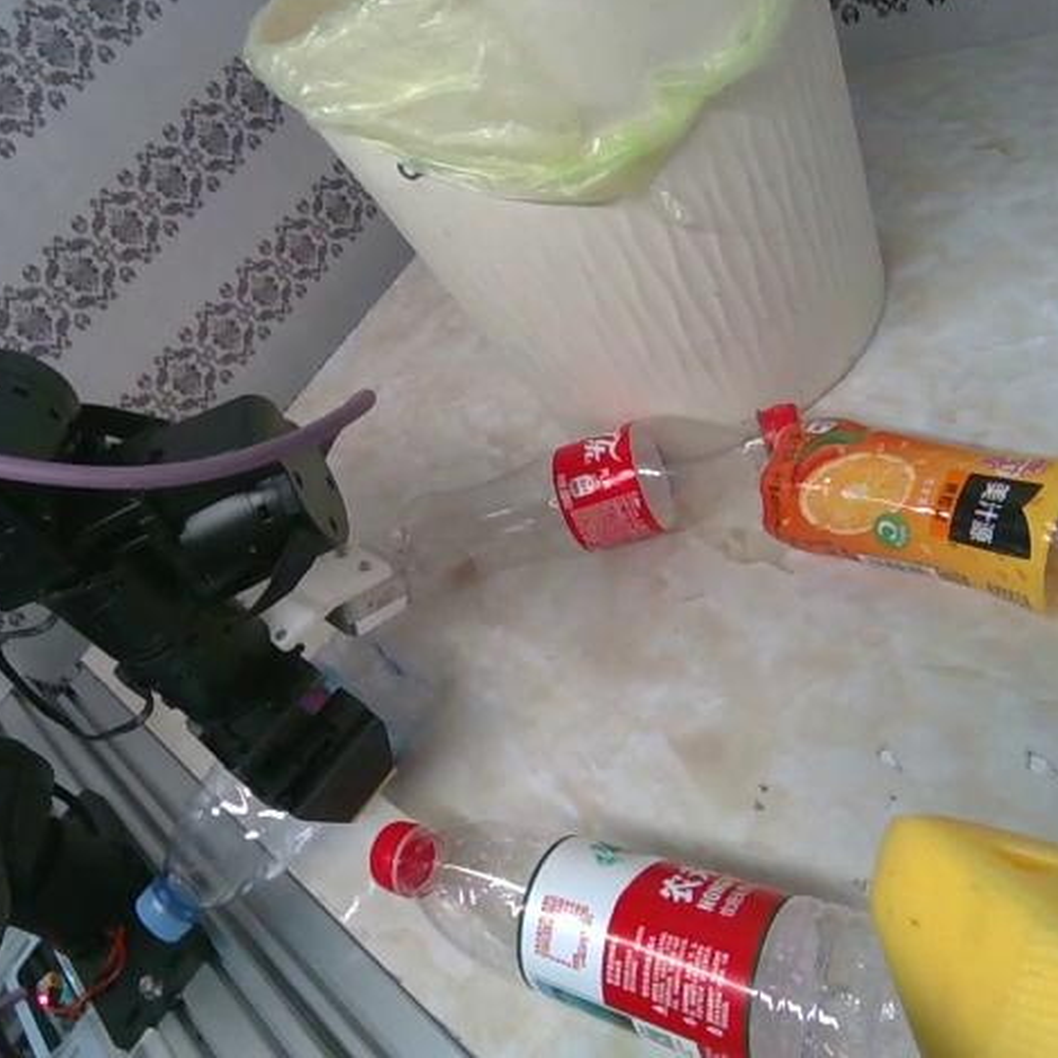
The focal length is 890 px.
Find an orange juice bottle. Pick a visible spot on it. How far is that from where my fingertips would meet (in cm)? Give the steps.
Where the fingertips would meet: at (439, 861), depth ~ 9.3 cm
Orange juice bottle: at (1047, 533), depth ~ 32.0 cm
Forward = object depth - fingertip depth = 32.0 - 9.3 = 22.7 cm
Right of the fingertips ~ 22.3 cm
Down from the fingertips ~ -3.3 cm
Total distance = sqrt(forward**2 + right**2 + down**2) = sqrt(22.7**2 + 22.3**2 + (-3.3)**2) = 32.0 cm
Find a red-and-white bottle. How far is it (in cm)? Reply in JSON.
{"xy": [716, 966], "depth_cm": 28.7}
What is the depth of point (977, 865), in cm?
7.7
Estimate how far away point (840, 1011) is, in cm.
27.2
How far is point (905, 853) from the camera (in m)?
0.088
